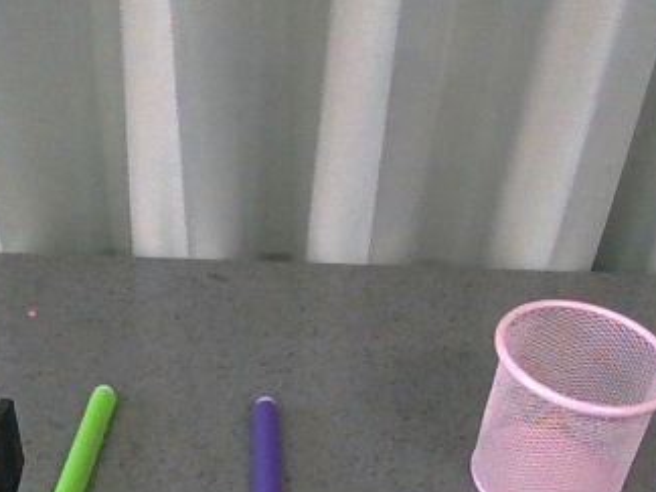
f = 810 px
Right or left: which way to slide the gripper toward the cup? Looks like right.
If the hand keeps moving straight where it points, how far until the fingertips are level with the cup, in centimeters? 29.1 cm ahead.
